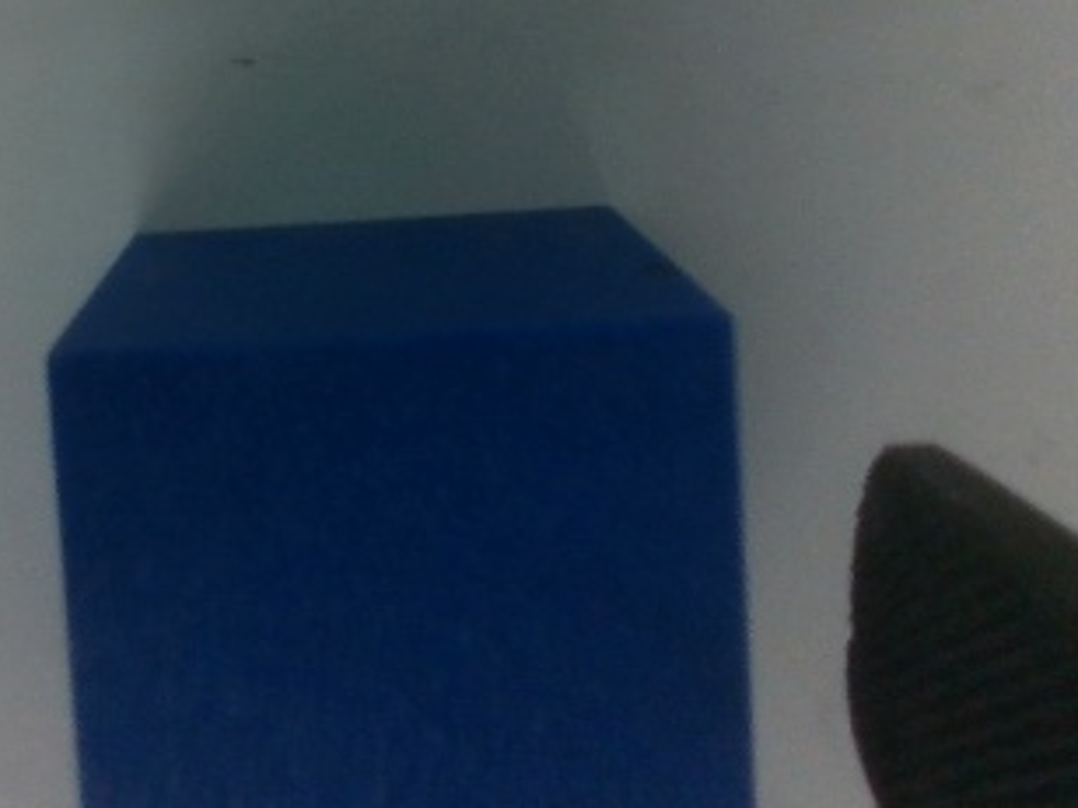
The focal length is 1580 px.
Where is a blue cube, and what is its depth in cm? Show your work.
Position in the image: (397, 410)
Opposite edges: (64, 539), (735, 503)
Size in the image = sqrt((735 - 64)**2 + (539 - 503)**2) = 672 px
True size ~ 5.1 cm
Depth = focal length * true size / size in the image = 1580 * 5.1 / 672 = 12.0 cm
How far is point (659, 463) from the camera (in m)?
0.119
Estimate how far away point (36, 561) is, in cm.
16.8
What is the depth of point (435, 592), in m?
0.120
